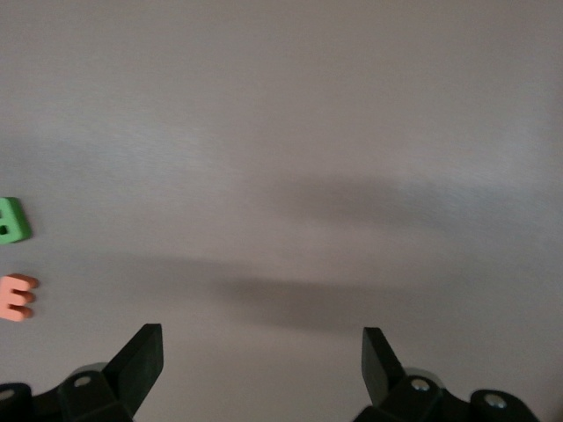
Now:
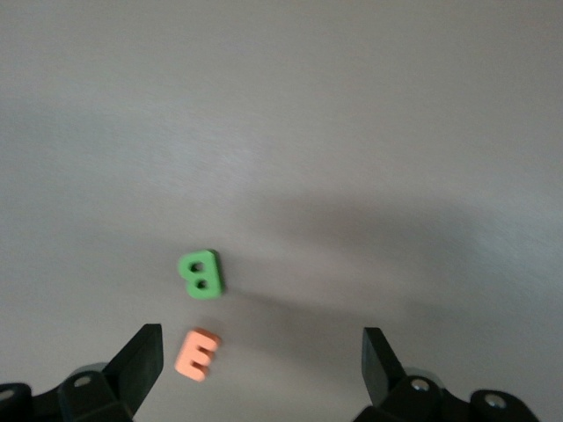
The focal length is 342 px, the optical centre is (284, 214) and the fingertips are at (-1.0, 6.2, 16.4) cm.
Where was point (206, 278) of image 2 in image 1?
[6, 223]
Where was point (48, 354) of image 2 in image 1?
out of view
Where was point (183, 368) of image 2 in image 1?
[0, 312]
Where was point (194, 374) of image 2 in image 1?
[12, 315]
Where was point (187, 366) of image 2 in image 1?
[4, 309]
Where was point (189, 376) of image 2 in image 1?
[7, 318]
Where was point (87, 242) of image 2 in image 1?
out of view
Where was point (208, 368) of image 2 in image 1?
[30, 309]
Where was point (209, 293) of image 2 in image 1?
[11, 237]
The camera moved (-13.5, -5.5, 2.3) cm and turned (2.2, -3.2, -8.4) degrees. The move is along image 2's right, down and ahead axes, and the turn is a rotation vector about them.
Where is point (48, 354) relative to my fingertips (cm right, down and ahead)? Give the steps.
Same point in image 1: out of view, so can't triangulate
Estimated depth ≈ 24.2 cm
Right of the camera ≈ -16.9 cm
Down from the camera ≈ 10.0 cm
From the fingertips = (right, down, depth) - fingertips = (-16.9, 10.0, 24.2) - (-1.0, 6.2, 16.4) = (-15.9, 3.8, 7.8) cm
Between the fingers? no
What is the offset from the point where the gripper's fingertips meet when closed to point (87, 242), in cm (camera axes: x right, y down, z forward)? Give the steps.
Same point in image 1: out of view, so can't triangulate
Estimated depth ≈ 23.5 cm
Right of the camera ≈ -13.7 cm
Down from the camera ≈ 1.9 cm
From the fingertips = (right, down, depth) - fingertips = (-13.7, 1.9, 23.5) - (-1.0, 6.2, 16.4) = (-12.7, -4.3, 7.1) cm
Between the fingers? no
